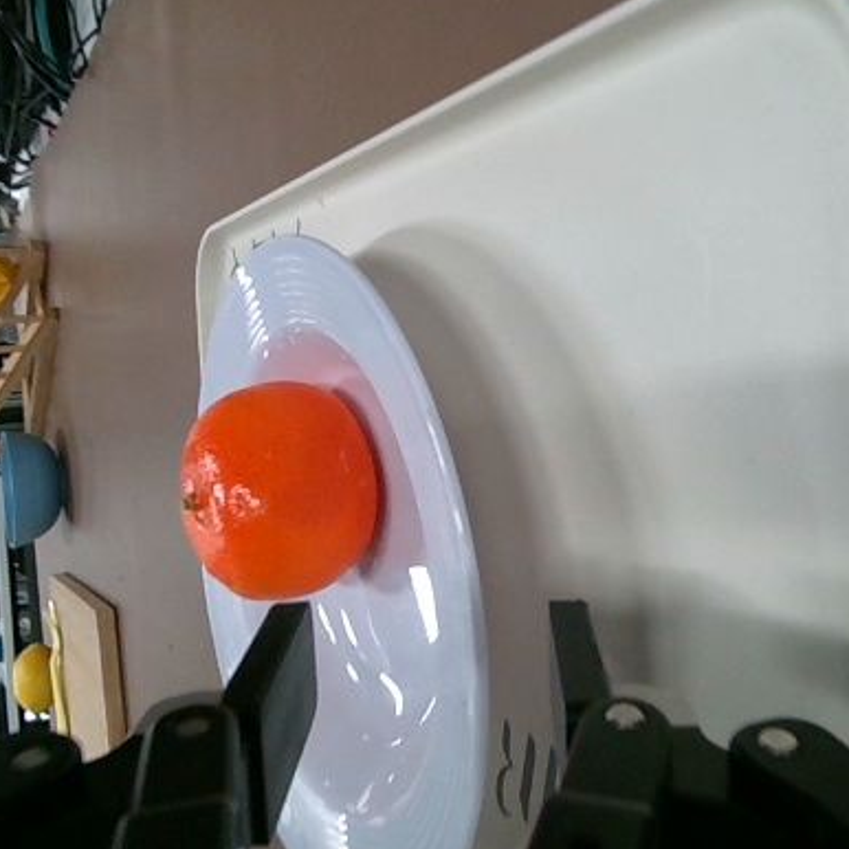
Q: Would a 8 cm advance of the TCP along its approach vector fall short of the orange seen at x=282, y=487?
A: yes
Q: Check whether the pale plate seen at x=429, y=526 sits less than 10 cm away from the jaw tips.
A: yes
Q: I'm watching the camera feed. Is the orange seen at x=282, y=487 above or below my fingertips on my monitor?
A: above
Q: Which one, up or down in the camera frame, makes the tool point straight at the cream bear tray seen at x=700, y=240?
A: up
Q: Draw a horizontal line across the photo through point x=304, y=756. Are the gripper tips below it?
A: no
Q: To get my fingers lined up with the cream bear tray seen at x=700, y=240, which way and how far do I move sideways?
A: right: 5.6 cm
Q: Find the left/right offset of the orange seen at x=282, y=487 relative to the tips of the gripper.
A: left: 5.2 cm
